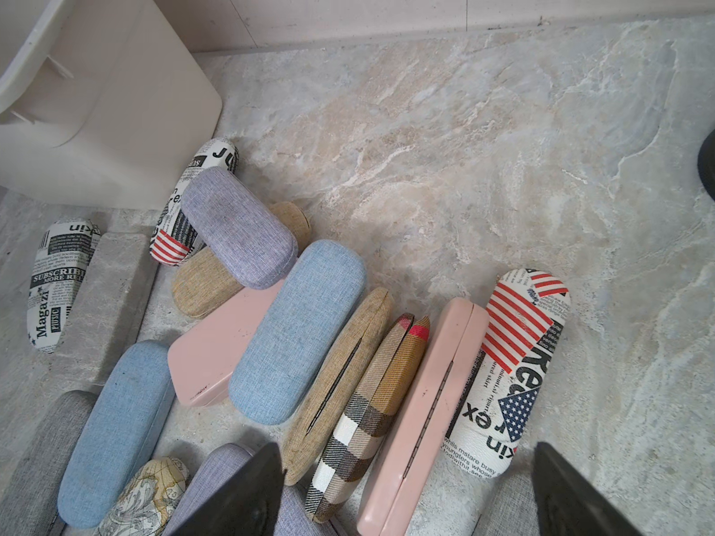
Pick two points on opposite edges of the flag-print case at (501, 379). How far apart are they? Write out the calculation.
Physical size ≈ 15.8 cm
Edges: (468, 472), (541, 271)
Apparent size = sqrt((541 - 468)^2 + (472 - 271)^2) = 214 px
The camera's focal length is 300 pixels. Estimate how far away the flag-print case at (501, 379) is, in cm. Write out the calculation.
Depth = focal length * physical size / apparent size = 300 * 15.8 / 214 = 22.1 cm
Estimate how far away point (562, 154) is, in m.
0.310
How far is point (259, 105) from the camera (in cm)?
42.6
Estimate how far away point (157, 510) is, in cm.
26.2
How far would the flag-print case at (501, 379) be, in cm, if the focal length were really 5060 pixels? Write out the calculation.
Depth = focal length * physical size / apparent size = 5060 * 15.8 / 214 = 373.6 cm
